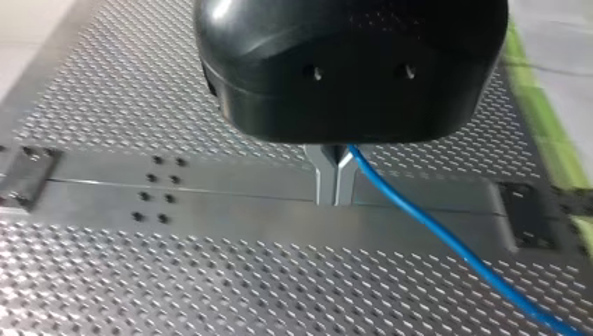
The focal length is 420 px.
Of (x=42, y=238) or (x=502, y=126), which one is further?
(x=502, y=126)

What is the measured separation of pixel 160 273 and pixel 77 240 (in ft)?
0.356

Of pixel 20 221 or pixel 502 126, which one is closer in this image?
pixel 20 221

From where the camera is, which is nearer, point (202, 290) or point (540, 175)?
point (202, 290)

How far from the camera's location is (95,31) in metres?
0.745

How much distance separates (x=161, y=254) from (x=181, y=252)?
2.1cm

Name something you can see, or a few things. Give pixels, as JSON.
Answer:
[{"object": "cable", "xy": [435, 228]}]

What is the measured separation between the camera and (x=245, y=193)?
0.537 m

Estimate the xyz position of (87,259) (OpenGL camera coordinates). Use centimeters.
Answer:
(-23.5, -8.6, -47.0)

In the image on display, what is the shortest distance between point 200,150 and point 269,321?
258 millimetres

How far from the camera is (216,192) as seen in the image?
1.759 ft

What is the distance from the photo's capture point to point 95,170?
0.550m

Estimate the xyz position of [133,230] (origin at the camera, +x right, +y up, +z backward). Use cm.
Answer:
(-19.5, -5.7, -49.6)

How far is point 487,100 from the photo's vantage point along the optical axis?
0.677 meters

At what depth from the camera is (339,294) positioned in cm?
46.0

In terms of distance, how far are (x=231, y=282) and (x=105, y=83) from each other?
399 mm

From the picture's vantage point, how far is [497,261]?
0.491 m

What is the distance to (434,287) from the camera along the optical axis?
467mm
